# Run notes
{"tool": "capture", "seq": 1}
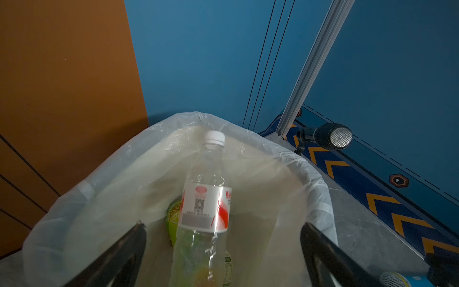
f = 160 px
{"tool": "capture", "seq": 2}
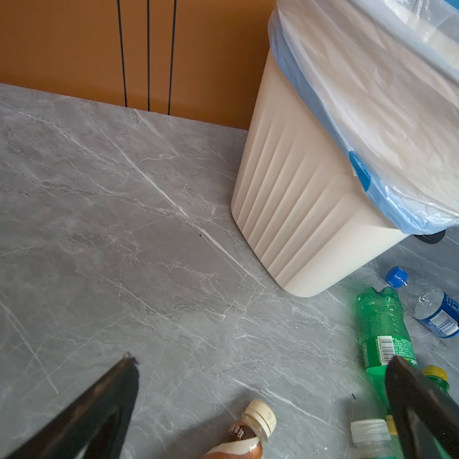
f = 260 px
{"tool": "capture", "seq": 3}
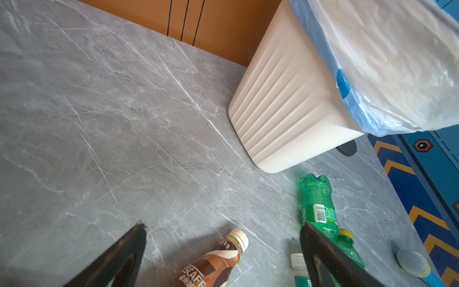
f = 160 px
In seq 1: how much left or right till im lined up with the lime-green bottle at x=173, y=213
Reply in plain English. 9.7 cm to the left, more or less.
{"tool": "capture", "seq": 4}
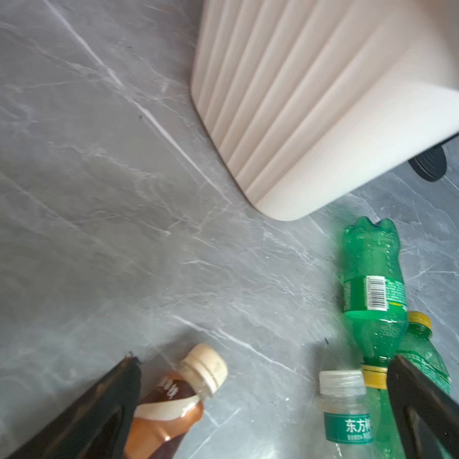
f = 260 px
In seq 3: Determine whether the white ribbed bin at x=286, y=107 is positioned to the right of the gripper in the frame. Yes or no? Yes
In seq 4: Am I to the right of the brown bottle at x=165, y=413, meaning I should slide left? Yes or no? Yes
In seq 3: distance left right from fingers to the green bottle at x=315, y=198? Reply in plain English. 18.9 cm to the right, roughly.
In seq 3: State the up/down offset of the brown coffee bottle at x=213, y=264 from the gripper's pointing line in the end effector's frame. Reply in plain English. Go 14.1 cm down.
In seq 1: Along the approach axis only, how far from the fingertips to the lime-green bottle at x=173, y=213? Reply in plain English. 16.5 cm along the approach axis.
